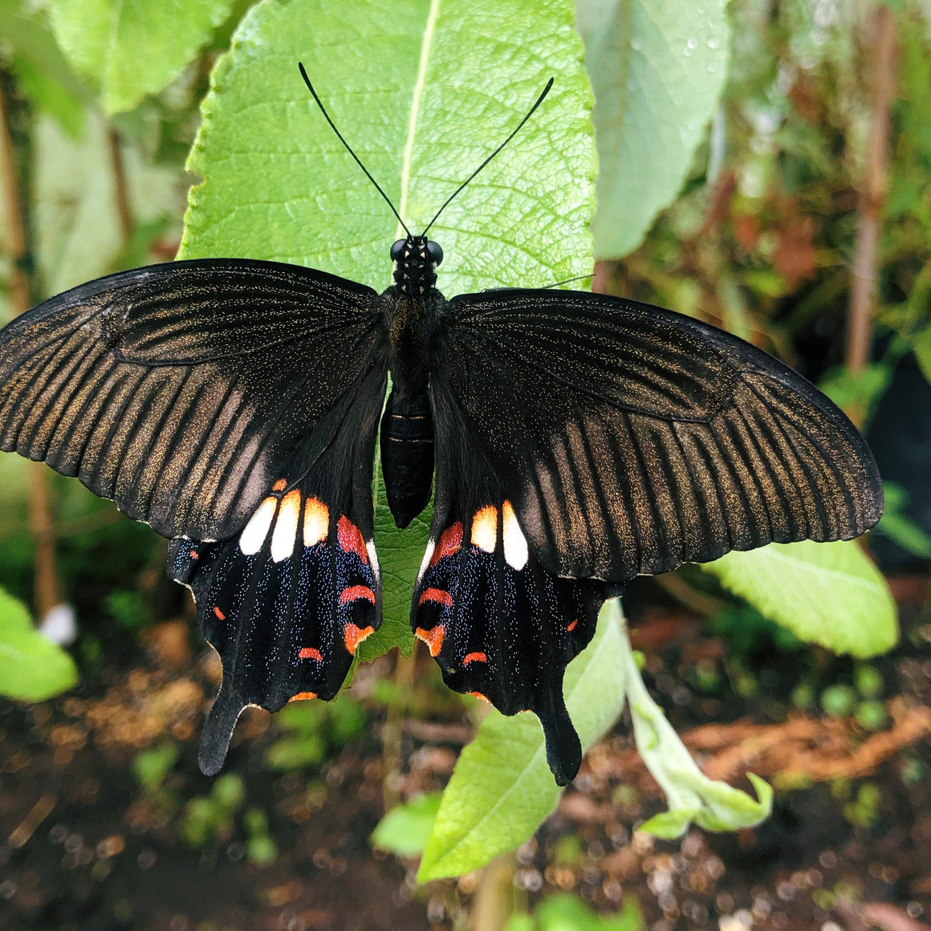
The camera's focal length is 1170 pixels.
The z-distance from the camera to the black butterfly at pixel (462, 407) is 0.146 meters.
